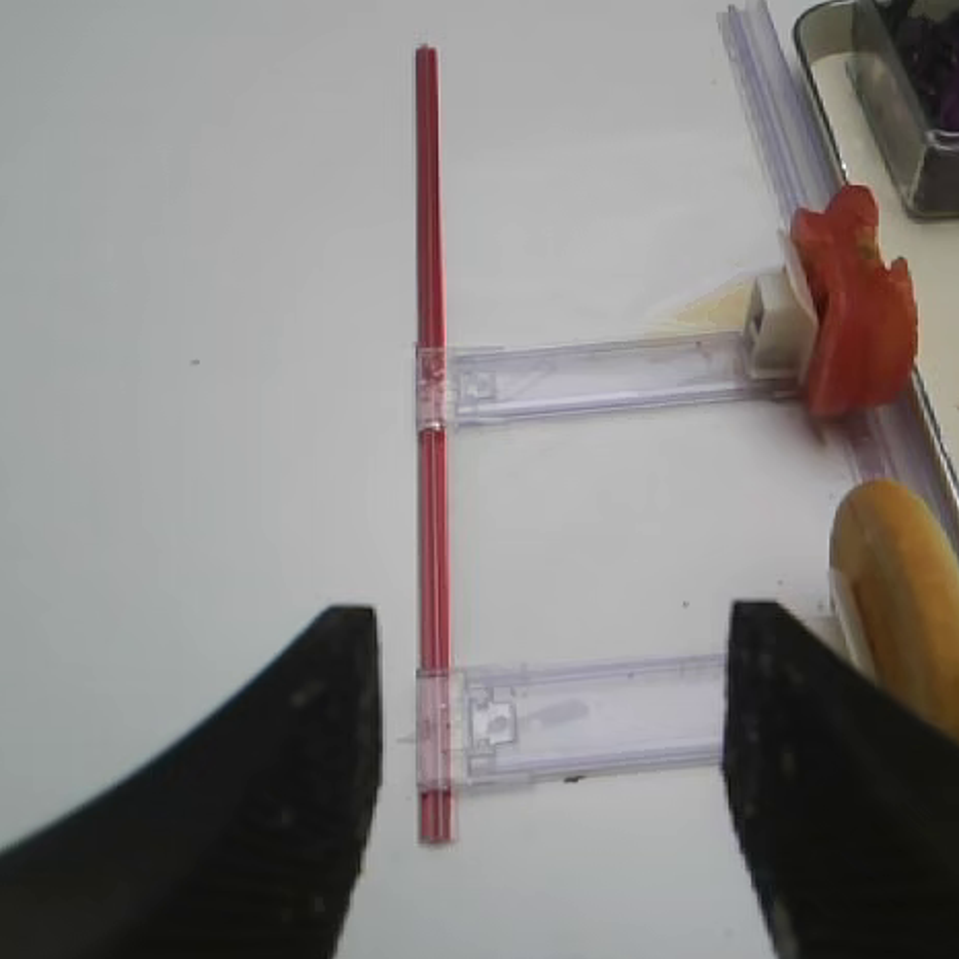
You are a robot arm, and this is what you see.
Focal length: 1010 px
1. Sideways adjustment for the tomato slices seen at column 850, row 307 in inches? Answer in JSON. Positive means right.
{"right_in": 4.2}
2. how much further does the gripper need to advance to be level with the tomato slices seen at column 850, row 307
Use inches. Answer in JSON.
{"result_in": 9.4}
